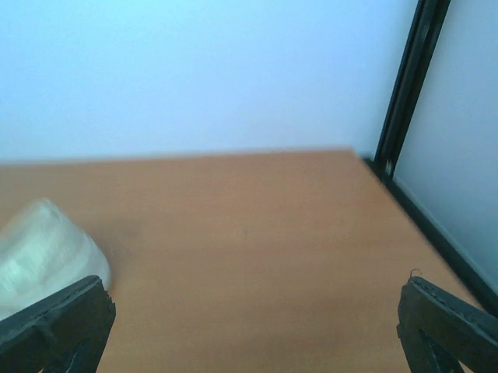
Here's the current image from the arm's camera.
Do you know how far the fingertips are from the cream canvas sneaker in m?
Answer: 0.227
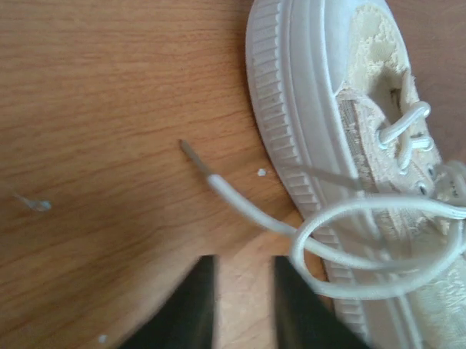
Do you know how far the fingertips are from the sneaker at (395, 217) in m?
Answer: 0.071
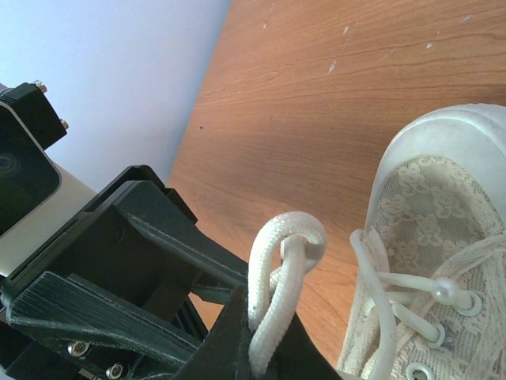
Do you know how far the fingertips are from the sneaker at (429, 247) in m?
Answer: 0.118
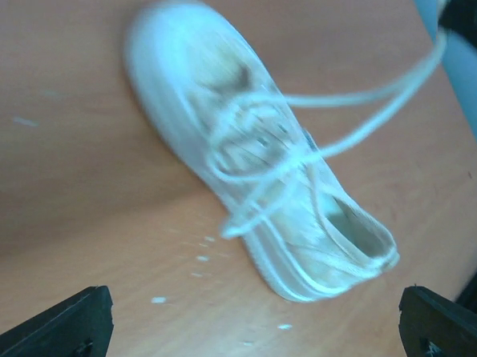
Do you know how far the fingertips are from the cream canvas sneaker in m?
Answer: 0.151
